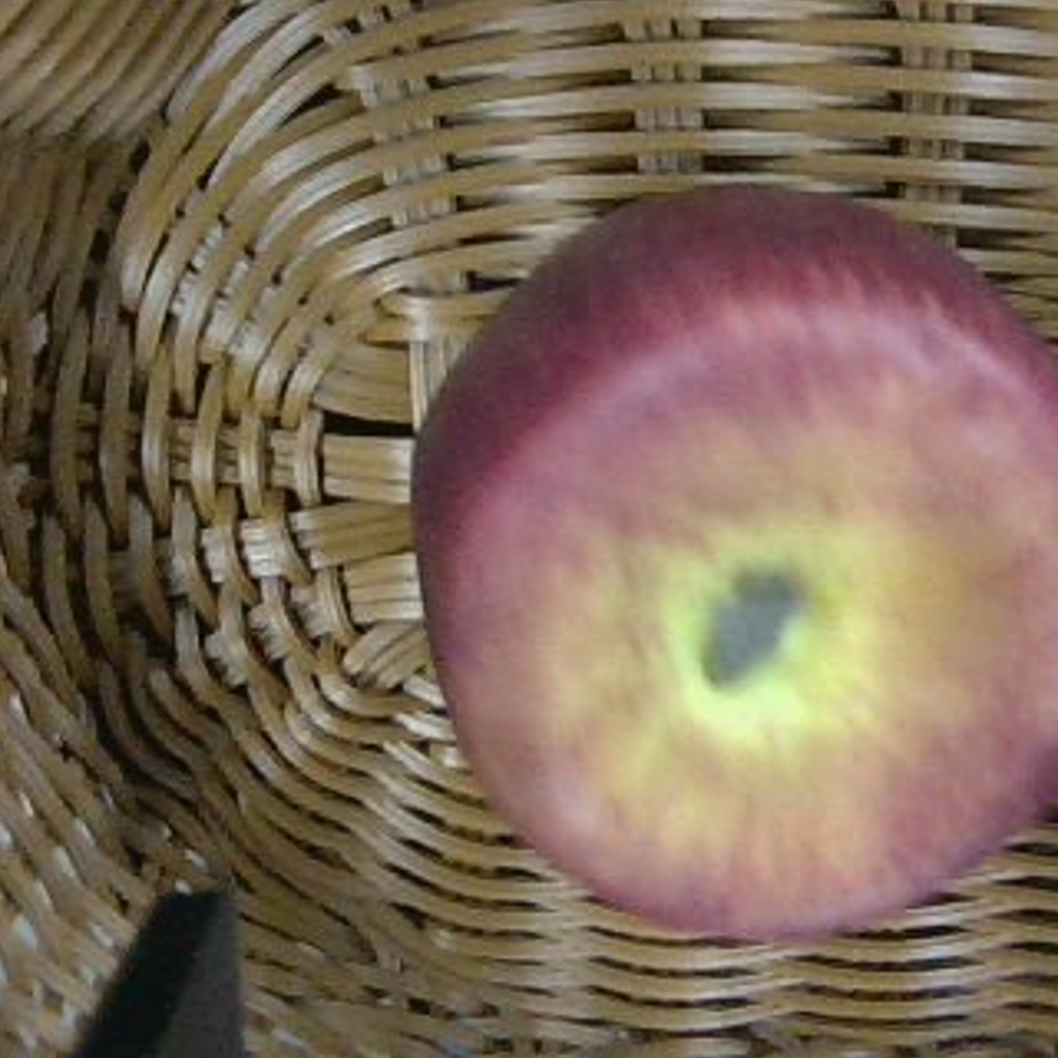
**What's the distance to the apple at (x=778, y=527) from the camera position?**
About 13.6 centimetres.

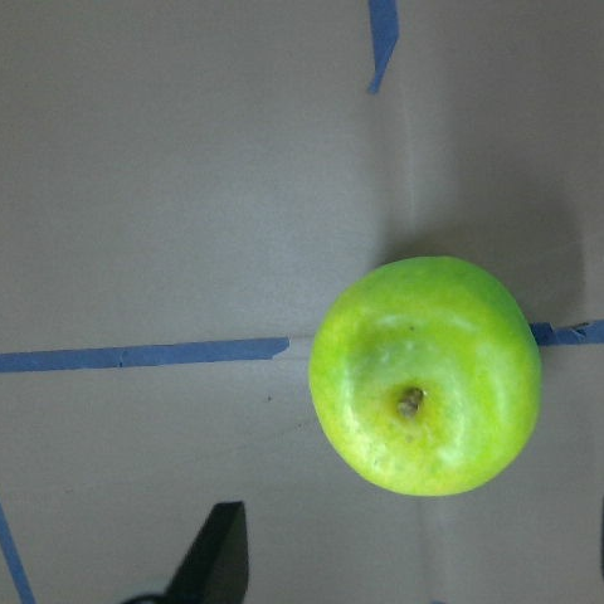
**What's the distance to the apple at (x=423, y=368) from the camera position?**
About 18.1 centimetres.

